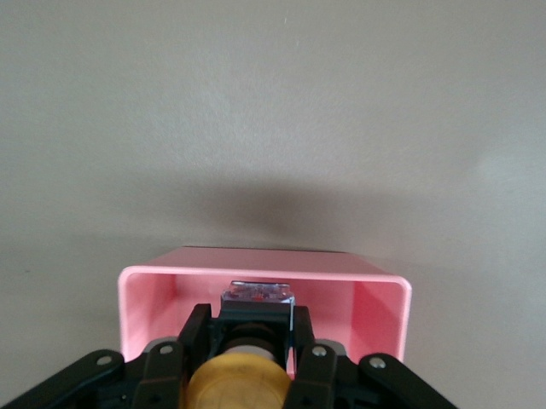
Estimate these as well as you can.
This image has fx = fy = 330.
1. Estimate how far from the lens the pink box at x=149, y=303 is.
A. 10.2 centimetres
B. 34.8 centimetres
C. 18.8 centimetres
C. 18.8 centimetres
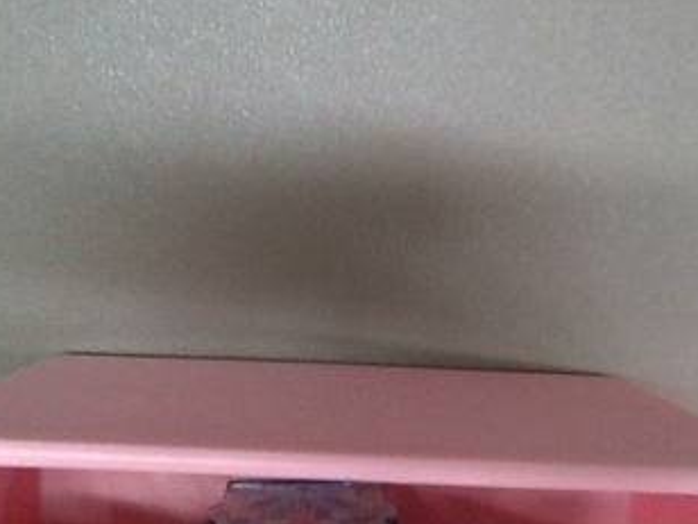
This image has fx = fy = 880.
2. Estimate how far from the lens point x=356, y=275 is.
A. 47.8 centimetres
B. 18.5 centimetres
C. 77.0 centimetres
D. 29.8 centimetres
B. 18.5 centimetres
